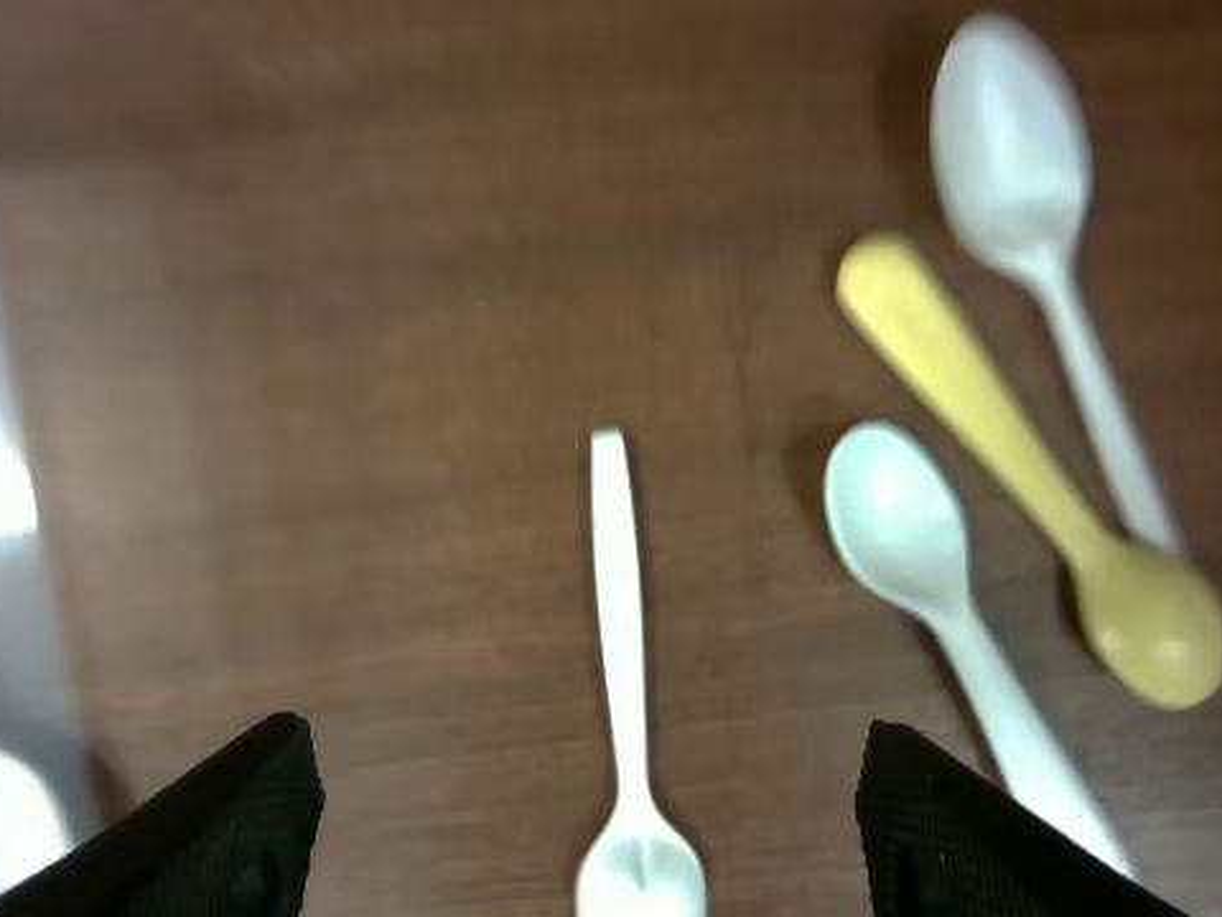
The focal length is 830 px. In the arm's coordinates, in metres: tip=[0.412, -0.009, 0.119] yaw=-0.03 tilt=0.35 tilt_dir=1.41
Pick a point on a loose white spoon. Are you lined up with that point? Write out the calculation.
Loose white spoon: at (619, 666)
Spot straight below the gripper: (564, 547)
Offset right in the picture ≈ 0.016 m
Offset up in the picture ≈ -0.033 m
Picture right, in the arm's axes = (cos(yaw), sin(yaw)) = (cos(-0.03), sin(-0.03)) = (1.000, -0.030)
Picture up, in the arm's axes = (-sin(yaw), cos(yaw)) = (0.030, 1.000)
Move = offset right × picture right + offset up × picture up = 0.016 × (1.000, -0.030) + (-0.033) × (0.030, 1.000) = (0.015, -0.033) m
Target = tip + move = (0.412, -0.009) + (0.015, -0.033) = (0.427, -0.042) m
Length of the move = √(0.015² + (-0.033)²) = 0.036 m
Lined up (within 0.02 m)? 0.036 ≥ 0.02, so no
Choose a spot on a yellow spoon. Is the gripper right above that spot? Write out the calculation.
Yellow spoon: at (1029, 485)
Spot straight below the gripper: (564, 547)
Offset right in the picture ≈ 0.127 m
Offset up in the picture ≈ 0.018 m
Picture right, in the arm's axes = (cos(yaw), sin(yaw)) = (cos(-0.03), sin(-0.03)) = (1.000, -0.030)
Picture up, in the arm's axes = (-sin(yaw), cos(yaw)) = (0.030, 1.000)
Move = offset right × picture right + offset up × picture up = 0.127 × (1.000, -0.030) + 0.018 × (0.030, 1.000) = (0.128, 0.014) m
Target = tip + move = (0.412, -0.009) + (0.128, 0.014) = (0.540, 0.005) m
Length of the move = √(0.128² + 0.014²) = 0.129 m
Lined up (within 0.02 m)? 0.129 ≥ 0.02, so no
